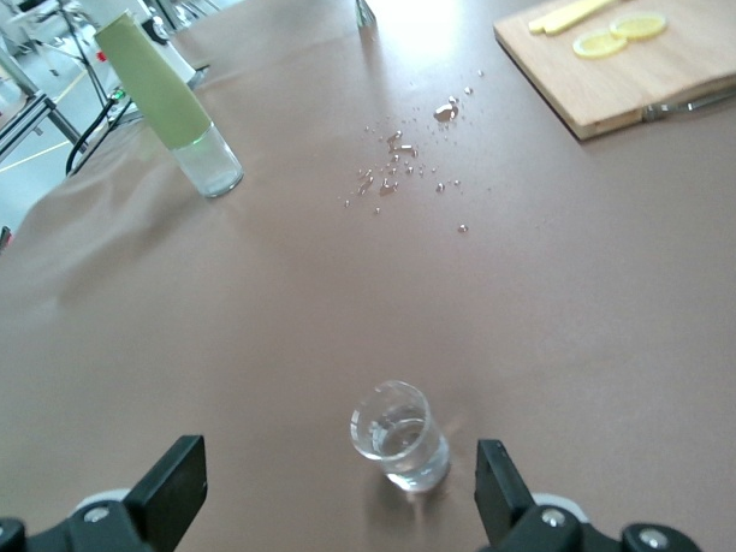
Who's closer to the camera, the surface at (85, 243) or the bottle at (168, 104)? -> The bottle at (168, 104).
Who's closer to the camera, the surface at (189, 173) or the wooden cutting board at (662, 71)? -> The wooden cutting board at (662, 71).
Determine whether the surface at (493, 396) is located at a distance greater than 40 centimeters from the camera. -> Nope.
